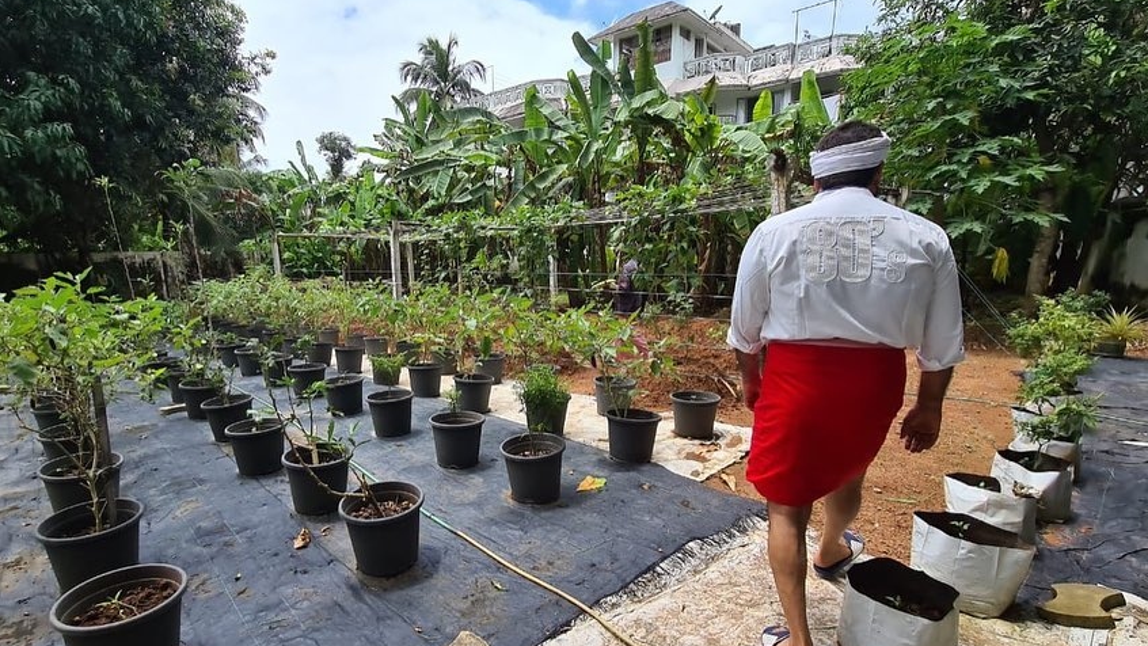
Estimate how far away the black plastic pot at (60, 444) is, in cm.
369.1
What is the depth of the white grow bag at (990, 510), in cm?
217.8
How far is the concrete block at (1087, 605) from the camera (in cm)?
196.2
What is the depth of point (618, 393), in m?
3.590
